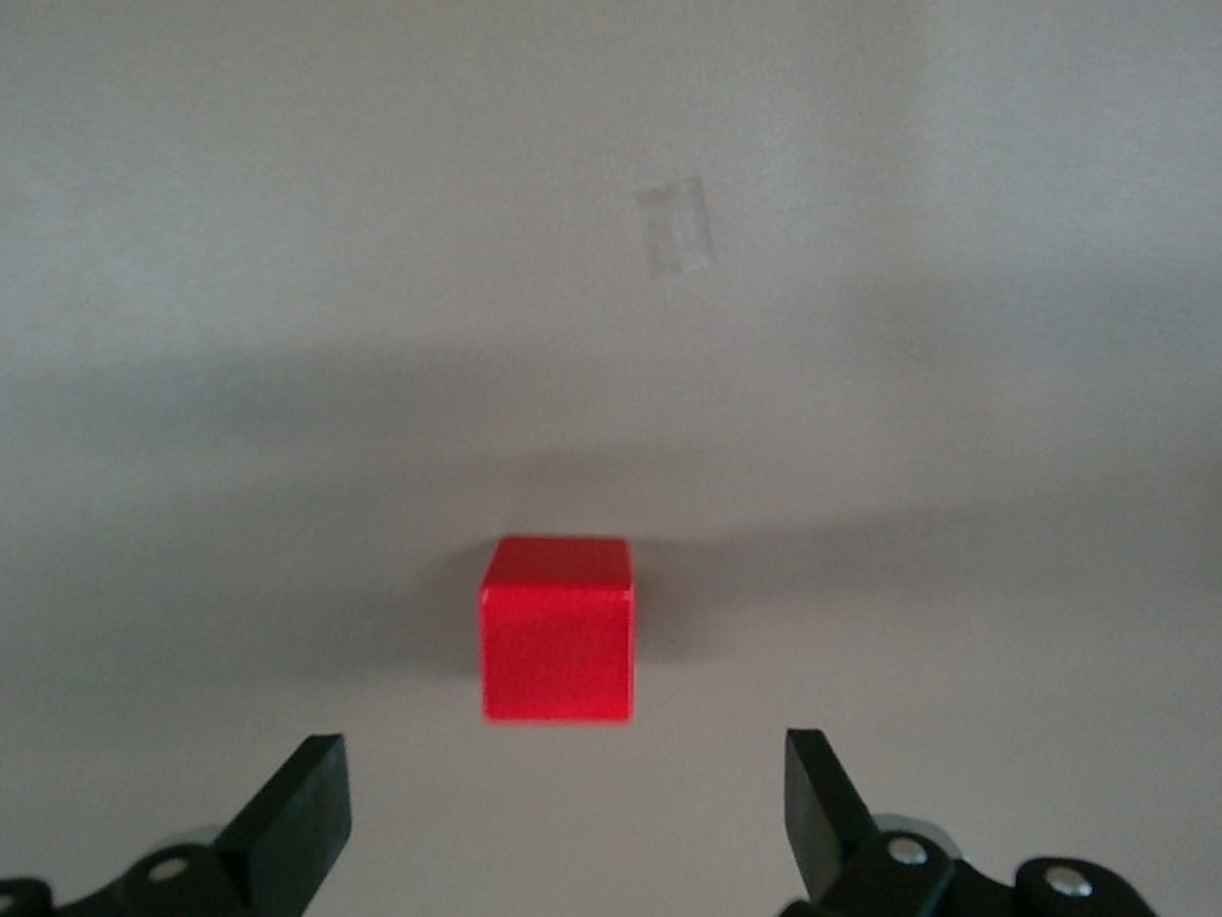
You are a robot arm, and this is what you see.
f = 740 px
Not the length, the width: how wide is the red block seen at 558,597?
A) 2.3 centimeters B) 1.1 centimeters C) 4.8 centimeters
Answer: C)
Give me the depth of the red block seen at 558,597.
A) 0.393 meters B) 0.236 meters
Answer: B)
